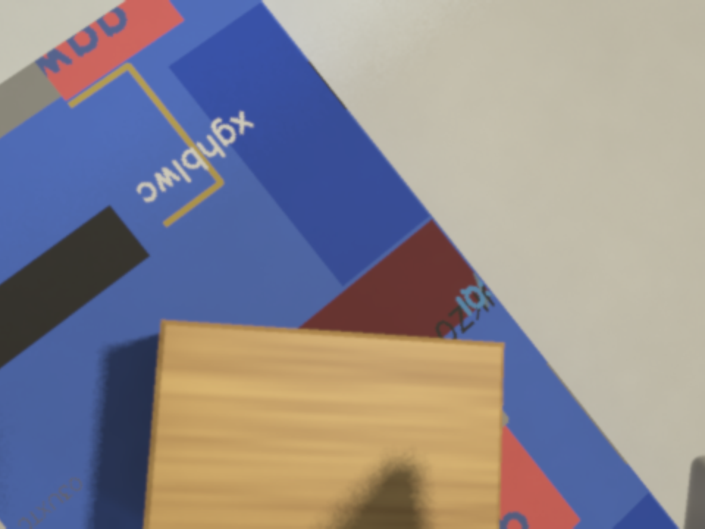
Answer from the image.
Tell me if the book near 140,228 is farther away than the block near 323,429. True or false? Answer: true
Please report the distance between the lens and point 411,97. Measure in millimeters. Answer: 270
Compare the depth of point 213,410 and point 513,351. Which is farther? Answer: point 513,351
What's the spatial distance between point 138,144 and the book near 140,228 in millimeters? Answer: 23
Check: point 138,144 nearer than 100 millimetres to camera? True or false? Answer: false
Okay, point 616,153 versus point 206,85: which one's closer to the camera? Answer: point 206,85
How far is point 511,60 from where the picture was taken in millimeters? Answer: 279
